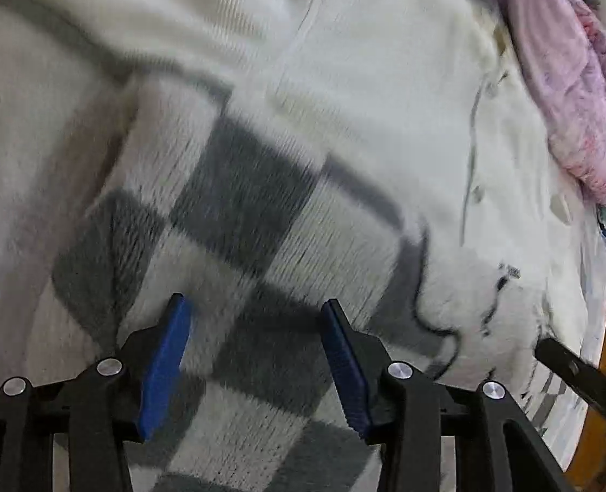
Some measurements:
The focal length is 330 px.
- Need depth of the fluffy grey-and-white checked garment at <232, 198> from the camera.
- The depth of the fluffy grey-and-white checked garment at <232, 198> is 114 mm.
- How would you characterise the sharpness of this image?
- The image is rather soft, with fine fabric detail appearing slightly blurred.
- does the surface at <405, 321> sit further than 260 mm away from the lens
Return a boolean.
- false
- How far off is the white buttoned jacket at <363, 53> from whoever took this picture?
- The white buttoned jacket at <363, 53> is at a depth of 207 mm.
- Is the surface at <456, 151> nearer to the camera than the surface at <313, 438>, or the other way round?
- Of the two, the surface at <313, 438> and the surface at <456, 151>, the one nearest the camera is the surface at <313, 438>.
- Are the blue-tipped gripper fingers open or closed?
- The two blue-tipped fingers are open, with a clear gap between them.
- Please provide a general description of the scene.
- The photo shows a soft grey-and-white checked fabric item lying next to white fabric with a buttoned front. Part of a pink textile is visible at the upper right. Black gripper fingers with blue inner surfaces extend into view from the bottom edge.
